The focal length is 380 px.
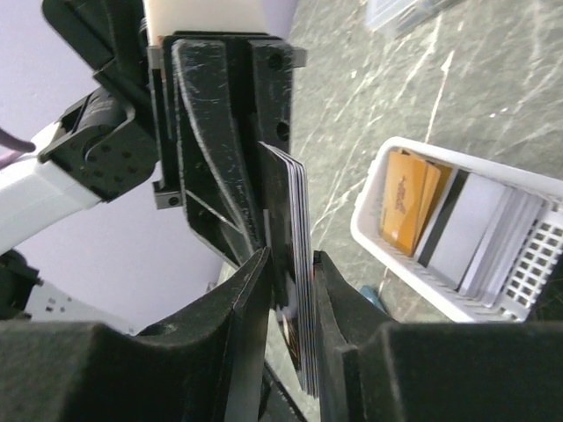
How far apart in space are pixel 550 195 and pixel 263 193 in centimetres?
17.8

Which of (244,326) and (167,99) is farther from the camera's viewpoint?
(167,99)

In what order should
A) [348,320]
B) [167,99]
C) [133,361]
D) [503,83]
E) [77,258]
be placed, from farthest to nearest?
[77,258]
[503,83]
[167,99]
[348,320]
[133,361]

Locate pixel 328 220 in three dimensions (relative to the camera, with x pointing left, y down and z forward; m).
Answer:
(-0.063, 0.012, 0.502)

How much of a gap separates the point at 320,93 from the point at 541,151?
39.6 cm

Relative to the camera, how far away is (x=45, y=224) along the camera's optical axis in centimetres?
32.3

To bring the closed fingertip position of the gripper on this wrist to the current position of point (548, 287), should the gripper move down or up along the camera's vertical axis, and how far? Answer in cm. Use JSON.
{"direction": "down", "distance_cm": 3.0}

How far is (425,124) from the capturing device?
1.249 ft

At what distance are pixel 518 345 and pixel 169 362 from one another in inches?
1.45

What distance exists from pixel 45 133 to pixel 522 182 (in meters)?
0.348

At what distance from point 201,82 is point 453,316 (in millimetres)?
215

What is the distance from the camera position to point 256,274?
0.114 meters

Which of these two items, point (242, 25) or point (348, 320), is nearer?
point (348, 320)

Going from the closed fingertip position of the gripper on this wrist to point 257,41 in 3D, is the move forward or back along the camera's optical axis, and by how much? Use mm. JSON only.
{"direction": "forward", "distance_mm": 28}

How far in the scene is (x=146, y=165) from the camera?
282 millimetres

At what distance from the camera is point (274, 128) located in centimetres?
18.3

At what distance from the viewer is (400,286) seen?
360mm

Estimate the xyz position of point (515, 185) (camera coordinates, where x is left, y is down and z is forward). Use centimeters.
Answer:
(-15.8, -1.7, 24.8)

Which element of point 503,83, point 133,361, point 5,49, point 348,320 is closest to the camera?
point 133,361

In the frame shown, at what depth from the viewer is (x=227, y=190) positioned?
172 mm

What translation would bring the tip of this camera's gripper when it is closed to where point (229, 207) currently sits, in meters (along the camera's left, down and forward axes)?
(0.029, -0.020, 0.038)

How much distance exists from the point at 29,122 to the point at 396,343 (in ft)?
2.732

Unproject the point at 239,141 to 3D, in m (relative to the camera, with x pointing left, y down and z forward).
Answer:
(0.019, -0.032, 0.178)

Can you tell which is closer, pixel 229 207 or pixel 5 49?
pixel 229 207

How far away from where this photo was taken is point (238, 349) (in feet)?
0.268

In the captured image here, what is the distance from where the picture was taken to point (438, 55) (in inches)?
15.18

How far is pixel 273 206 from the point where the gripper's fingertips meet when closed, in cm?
2.1
